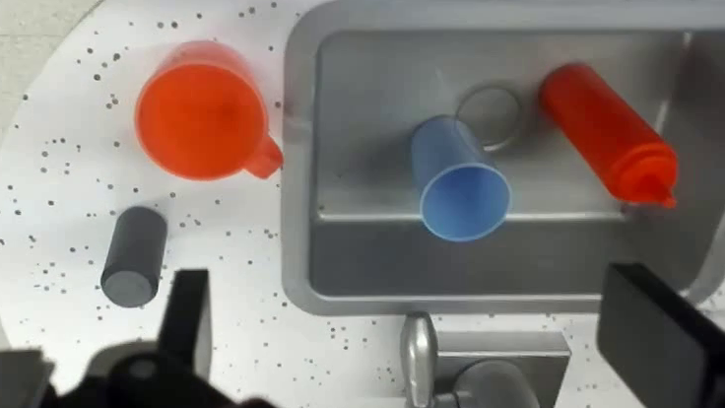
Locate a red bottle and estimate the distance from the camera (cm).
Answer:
(611, 135), 38.2 cm

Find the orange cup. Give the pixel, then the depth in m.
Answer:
(200, 115), 0.300 m

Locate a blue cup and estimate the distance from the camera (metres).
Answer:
[464,193], 0.394 metres

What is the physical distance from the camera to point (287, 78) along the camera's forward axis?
340 millimetres

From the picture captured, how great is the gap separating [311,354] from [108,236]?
0.145 meters

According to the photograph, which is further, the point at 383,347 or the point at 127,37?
the point at 383,347

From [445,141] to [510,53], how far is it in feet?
0.212

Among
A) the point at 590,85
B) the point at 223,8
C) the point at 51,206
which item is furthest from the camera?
the point at 590,85

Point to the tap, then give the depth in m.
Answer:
[501,404], 0.410 m

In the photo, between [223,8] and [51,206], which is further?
[51,206]

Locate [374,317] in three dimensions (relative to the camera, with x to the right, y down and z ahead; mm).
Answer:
(7, 68, 433)

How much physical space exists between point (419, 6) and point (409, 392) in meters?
0.212

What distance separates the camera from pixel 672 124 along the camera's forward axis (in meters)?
0.447

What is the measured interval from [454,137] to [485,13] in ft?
0.311

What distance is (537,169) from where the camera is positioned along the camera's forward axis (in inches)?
18.26

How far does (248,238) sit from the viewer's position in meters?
0.392

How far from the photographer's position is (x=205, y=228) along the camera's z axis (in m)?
0.384

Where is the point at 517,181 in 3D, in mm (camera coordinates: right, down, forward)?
(96, -14, 468)

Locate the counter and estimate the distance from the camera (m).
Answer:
(235, 246), 0.394 m

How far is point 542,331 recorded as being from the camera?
1.478 ft

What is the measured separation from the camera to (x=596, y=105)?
0.402 metres

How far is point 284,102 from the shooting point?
34.7 centimetres

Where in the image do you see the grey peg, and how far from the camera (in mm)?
(135, 257), 336 mm
